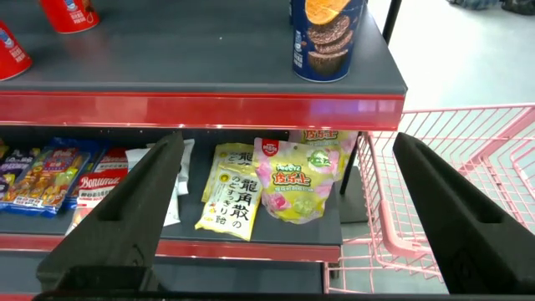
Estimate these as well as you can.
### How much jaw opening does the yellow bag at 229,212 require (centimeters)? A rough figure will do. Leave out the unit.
12

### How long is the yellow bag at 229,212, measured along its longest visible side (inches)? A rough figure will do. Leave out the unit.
7

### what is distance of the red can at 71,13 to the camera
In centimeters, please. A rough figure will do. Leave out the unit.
40

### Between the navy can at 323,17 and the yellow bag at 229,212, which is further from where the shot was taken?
yellow bag

